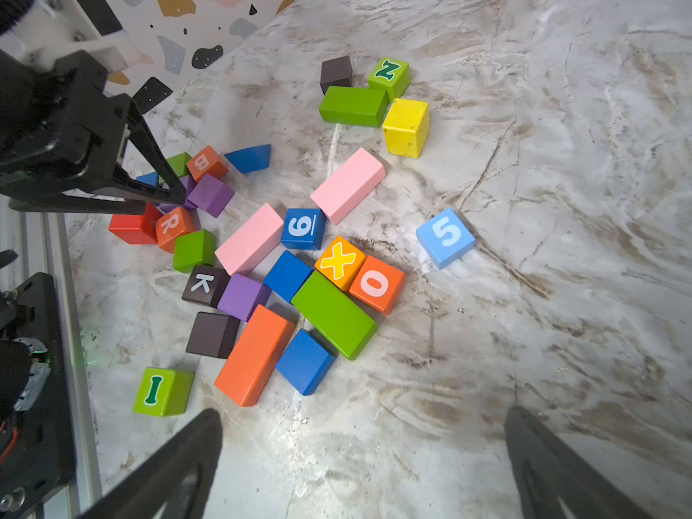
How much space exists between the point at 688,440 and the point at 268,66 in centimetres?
45.0

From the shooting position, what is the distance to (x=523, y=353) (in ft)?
0.570

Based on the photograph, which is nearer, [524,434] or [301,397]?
[524,434]

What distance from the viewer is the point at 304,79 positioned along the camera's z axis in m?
0.321

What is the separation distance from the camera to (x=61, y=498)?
0.765ft

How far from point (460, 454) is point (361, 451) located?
0.059 meters

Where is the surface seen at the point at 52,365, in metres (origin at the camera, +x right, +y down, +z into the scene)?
(-0.253, 0.086, 0.270)

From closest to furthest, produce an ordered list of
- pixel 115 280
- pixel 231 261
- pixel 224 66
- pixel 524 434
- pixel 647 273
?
pixel 524 434
pixel 647 273
pixel 231 261
pixel 115 280
pixel 224 66

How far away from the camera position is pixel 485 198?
0.215 meters

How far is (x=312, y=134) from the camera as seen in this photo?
28.9cm

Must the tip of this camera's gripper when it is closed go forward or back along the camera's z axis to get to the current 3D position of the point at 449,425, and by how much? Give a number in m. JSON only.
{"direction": "forward", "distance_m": 0.077}

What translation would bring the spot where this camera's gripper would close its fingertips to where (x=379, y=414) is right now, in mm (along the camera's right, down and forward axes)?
(16, 42, 91)

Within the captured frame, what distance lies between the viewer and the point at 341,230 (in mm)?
242

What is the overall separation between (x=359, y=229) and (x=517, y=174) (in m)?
0.127

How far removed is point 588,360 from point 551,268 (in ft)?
0.179

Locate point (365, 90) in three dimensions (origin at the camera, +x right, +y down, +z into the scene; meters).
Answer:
(0.019, -0.146, 0.268)

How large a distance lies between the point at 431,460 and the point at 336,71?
0.314 metres

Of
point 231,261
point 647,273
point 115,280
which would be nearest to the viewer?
point 647,273

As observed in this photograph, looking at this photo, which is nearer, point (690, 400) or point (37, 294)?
point (690, 400)

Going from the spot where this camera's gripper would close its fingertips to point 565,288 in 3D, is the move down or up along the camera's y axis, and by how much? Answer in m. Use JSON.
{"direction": "up", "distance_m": 0.033}

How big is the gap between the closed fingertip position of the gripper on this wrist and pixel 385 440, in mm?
103

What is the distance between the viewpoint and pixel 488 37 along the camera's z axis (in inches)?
10.56

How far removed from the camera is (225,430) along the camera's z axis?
0.212 metres

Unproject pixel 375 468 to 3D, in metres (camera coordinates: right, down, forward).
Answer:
(0.019, 0.118, 0.177)

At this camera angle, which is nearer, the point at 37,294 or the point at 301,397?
the point at 301,397

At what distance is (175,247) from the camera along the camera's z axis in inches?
10.54

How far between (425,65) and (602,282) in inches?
9.13
